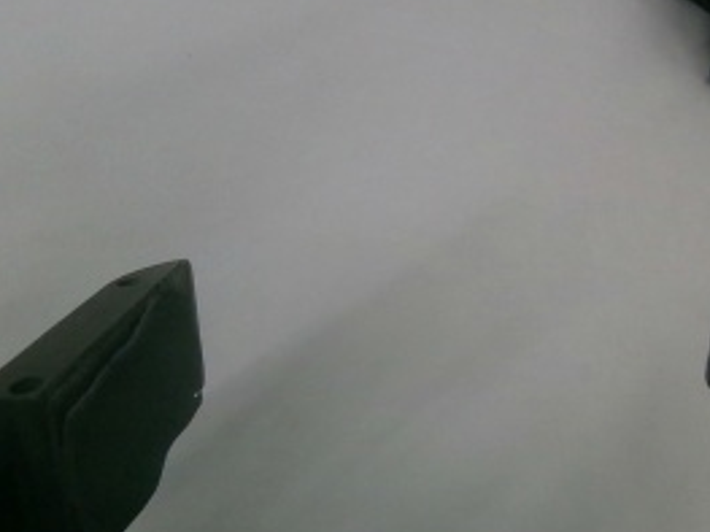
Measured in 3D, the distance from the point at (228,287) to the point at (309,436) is 3.9 centimeters.
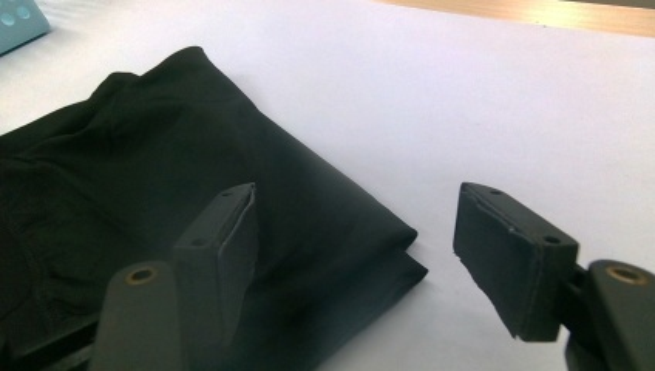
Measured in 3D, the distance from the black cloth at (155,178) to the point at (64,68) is 19.1 centimeters.
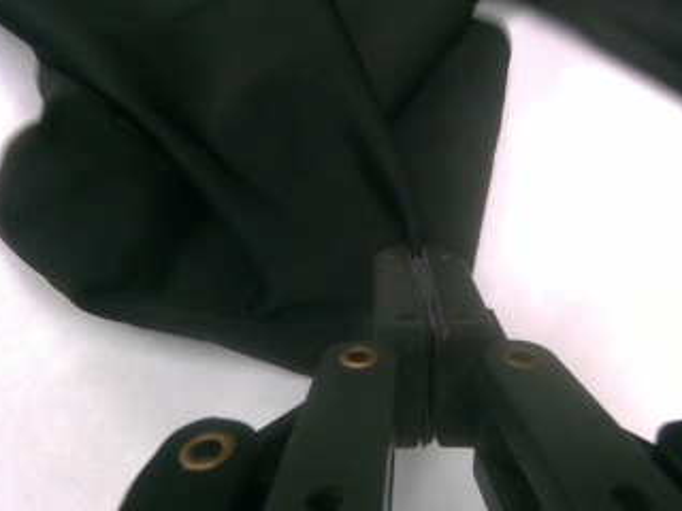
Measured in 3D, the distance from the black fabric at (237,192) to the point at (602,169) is 11.9 centimeters.
